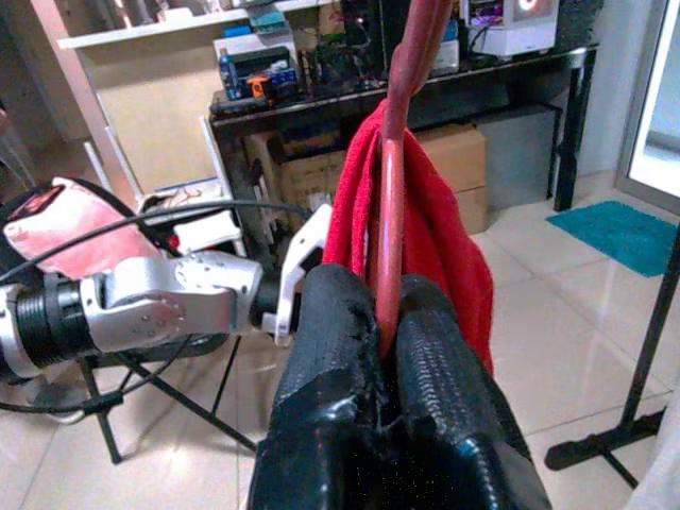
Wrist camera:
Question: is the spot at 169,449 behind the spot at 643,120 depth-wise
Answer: No

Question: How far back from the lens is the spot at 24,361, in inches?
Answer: 12

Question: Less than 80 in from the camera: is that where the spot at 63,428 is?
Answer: Yes

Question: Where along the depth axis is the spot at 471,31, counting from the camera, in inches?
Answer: 59

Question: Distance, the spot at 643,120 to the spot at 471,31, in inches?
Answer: 30

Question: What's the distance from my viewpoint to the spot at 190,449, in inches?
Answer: 44

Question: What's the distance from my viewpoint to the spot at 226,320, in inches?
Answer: 13

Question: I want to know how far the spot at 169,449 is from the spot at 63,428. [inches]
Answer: 16

